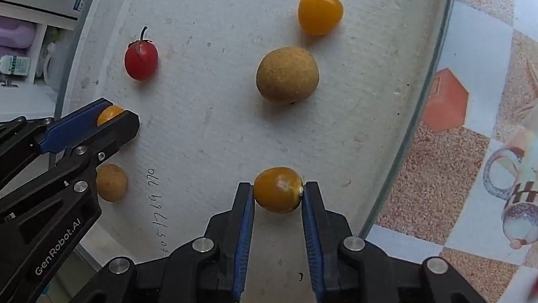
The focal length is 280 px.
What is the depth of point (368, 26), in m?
0.127
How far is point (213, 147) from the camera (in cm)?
15.1
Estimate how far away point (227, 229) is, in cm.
8.4
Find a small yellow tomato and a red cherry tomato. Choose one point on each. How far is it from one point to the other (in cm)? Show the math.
Small yellow tomato: at (319, 9), depth ~ 11.7 cm
Red cherry tomato: at (141, 56), depth ~ 14.6 cm
Gap in the image plane ~ 9.9 cm
Depth gap = 14.6 - 11.7 = 2.9 cm
Distance = sqrt(gap in the image plane**2 + depth gap**2) = sqrt(9.9**2 + 2.9**2) = 10.3 cm
